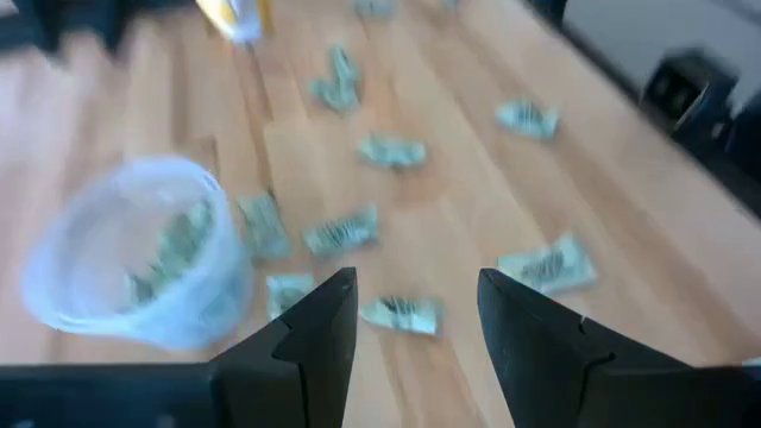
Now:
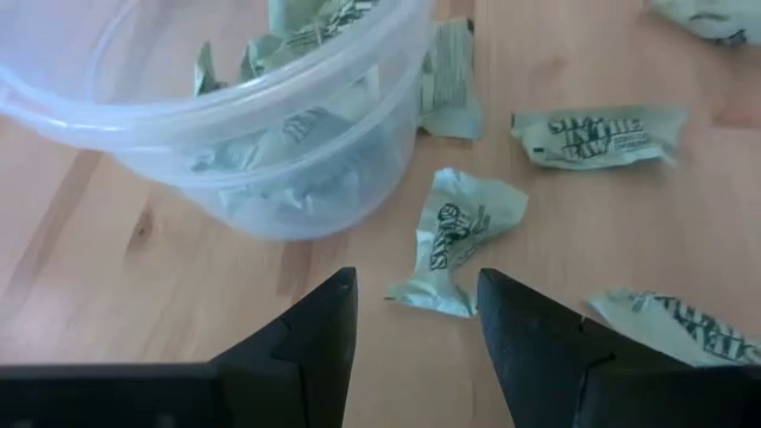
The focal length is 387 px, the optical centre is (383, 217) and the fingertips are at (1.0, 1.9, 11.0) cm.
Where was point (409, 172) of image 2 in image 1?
[257, 287]
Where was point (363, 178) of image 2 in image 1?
[236, 300]
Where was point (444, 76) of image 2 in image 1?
[262, 227]
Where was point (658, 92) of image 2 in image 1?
[368, 198]
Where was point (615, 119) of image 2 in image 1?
[347, 221]
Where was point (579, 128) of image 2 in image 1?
[332, 231]
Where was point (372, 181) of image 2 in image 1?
[240, 300]
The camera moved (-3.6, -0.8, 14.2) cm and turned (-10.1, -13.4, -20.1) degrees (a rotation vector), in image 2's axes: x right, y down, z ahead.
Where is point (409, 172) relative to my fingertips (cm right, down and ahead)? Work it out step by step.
In image 1: (257, 287)
Lens distortion: small
With the camera's turn undone = (257, 287) rotated by (10.1, 13.4, 20.1) degrees = (347, 188)
Parallax in x = 347 - 409 = -62 px
Pixels from centre = 347 - 383 = -36 px
Depth = (focal length * move right - pixels from centre * move ahead) / parallax = (387 * (-3.6) - (-36) * 14.2) / (-62) = (-1393.2 - (-511.2)) / (-62) = -882 / (-62) = 14.2 cm
Right of the camera = (x - centre x) * depth / focal length = (409 - 383) * 14.2 / 387 = 1.0 cm
Down from the camera = (y - centre y) * depth / focal length = (172 - 217) * 14.2 / 387 = -1.7 cm
Offset = (right, down, depth) - fingertips = (1.0, -1.7, 14.2) - (1.0, 1.9, 11.0) = (0.0, -3.6, 3.2) cm
Between the fingers? no
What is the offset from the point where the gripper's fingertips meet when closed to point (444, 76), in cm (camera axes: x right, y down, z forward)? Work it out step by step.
In image 1: (262, 227)
Lens distortion: small
With the camera's turn undone = (262, 227) rotated by (10.1, 13.4, 20.1) degrees = (369, 135)
Parallax in x = 369 - 444 = -75 px
Pixels from centre = 369 - 383 = -14 px
Depth = (focal length * move right - pixels from centre * move ahead) / parallax = (387 * (-3.6) - (-14) * 14.2) / (-75) = (-1393.2 - (-198.8)) / (-75) = -1194.4 / (-75) = 15.9 cm
Right of the camera = (x - centre x) * depth / focal length = (444 - 383) * 15.9 / 387 = 2.5 cm
Down from the camera = (y - centre y) * depth / focal length = (76 - 217) * 15.9 / 387 = -5.8 cm
Offset = (right, down, depth) - fingertips = (2.5, -5.8, 15.9) - (1.0, 1.9, 11.0) = (1.5, -7.7, 4.9) cm
Between the fingers? no
